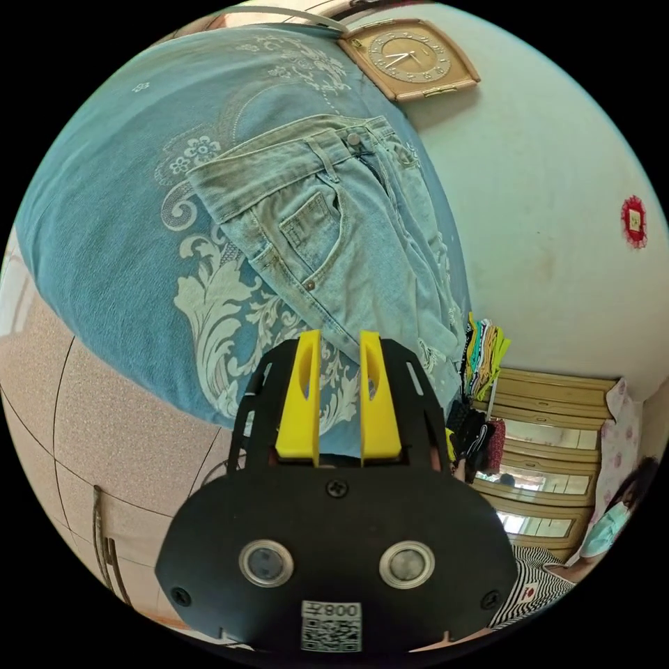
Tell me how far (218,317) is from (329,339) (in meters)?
0.194

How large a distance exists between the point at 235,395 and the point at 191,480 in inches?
53.60

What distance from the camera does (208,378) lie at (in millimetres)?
233

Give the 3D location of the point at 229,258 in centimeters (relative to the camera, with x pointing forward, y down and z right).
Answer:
(23.8, -11.6, -15.0)

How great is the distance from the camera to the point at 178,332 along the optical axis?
0.200m

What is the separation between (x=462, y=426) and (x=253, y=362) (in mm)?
1763

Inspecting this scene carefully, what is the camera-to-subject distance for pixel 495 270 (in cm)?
131.0

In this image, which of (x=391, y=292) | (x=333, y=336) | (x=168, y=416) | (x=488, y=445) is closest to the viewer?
(x=333, y=336)

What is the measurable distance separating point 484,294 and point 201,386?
2.194m

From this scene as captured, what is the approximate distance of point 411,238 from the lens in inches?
23.91

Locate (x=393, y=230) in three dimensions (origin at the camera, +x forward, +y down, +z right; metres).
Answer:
(0.454, -0.288, 0.148)

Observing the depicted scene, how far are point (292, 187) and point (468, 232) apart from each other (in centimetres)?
157.1

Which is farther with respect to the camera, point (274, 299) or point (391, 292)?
point (391, 292)

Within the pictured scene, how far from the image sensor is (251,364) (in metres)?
0.274

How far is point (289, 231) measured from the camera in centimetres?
28.1

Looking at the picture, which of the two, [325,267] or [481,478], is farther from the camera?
[481,478]

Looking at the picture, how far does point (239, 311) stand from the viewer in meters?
0.258

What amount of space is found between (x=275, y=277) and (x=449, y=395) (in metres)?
1.396

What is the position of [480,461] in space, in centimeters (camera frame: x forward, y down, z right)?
(149.4, 127.1, 151.4)

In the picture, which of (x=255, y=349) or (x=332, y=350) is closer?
(x=255, y=349)

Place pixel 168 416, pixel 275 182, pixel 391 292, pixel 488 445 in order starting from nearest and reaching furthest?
pixel 275 182
pixel 391 292
pixel 168 416
pixel 488 445

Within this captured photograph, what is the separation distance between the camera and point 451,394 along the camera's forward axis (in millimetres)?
1263

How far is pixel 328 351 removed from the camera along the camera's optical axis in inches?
14.52
